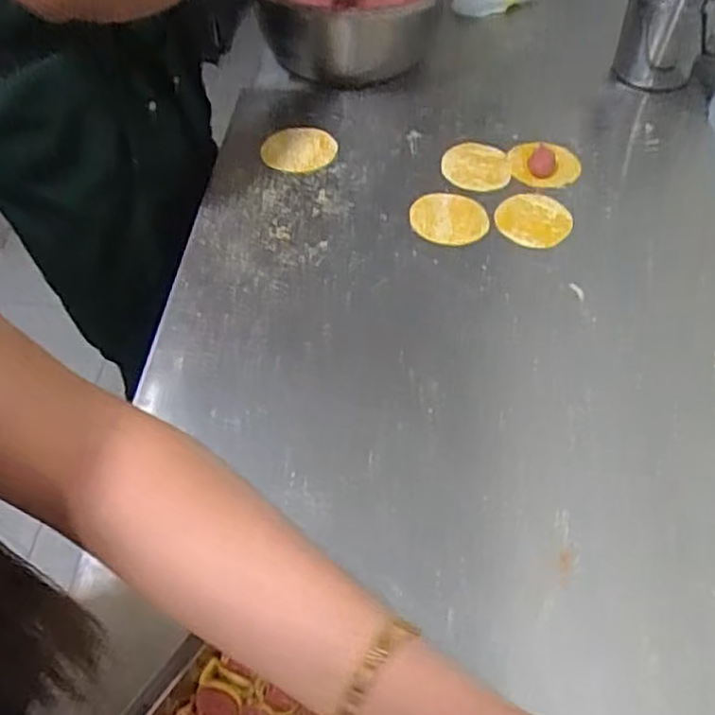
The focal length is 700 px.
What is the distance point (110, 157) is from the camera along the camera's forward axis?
0.82 metres

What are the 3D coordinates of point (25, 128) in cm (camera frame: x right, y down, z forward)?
(-35.8, -24.7, 75.8)

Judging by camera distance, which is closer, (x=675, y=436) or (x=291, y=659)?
(x=291, y=659)

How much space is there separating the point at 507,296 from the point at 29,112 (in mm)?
542

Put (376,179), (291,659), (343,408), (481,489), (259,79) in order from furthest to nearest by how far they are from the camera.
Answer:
(259,79) > (376,179) > (343,408) > (481,489) > (291,659)

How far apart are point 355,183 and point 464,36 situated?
434 millimetres

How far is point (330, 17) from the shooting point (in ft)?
2.92

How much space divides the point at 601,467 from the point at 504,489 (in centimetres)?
8.6

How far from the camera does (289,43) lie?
3.060 ft

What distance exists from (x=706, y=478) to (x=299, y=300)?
39.7cm

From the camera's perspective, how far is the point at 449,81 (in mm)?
1147

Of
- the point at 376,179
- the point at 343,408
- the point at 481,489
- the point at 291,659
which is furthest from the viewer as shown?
the point at 376,179

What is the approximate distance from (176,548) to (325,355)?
36.5cm

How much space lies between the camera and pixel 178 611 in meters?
0.32

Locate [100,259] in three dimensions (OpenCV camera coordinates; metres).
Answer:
(-0.312, -0.119, 0.855)

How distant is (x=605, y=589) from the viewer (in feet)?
1.74

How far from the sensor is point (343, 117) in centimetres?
89.6

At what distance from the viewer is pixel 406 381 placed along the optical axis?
0.64 m

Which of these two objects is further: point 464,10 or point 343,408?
point 464,10

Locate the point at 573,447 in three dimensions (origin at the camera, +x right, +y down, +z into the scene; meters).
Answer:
(0.183, 0.076, 0.596)

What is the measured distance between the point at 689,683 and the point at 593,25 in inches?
33.10

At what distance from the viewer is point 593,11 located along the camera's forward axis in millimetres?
967

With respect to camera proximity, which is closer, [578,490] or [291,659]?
[291,659]
